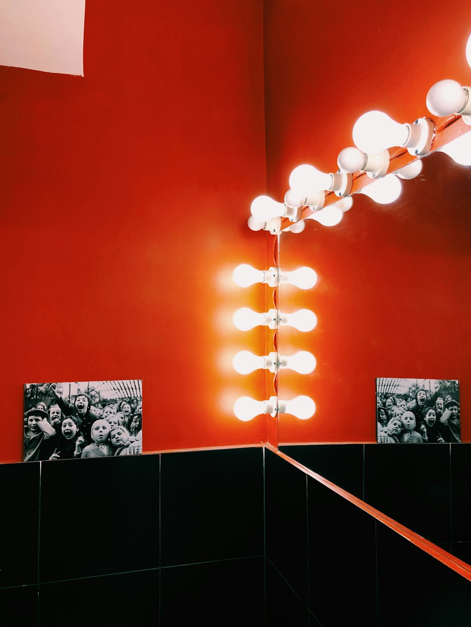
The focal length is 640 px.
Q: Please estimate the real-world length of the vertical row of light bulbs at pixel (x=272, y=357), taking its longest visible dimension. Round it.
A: Approximately 0.3 m.
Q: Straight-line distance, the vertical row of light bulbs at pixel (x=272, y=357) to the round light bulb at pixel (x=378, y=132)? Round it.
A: approx 0.6 m
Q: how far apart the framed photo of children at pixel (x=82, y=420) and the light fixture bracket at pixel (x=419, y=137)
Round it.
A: I'd say 0.9 m.
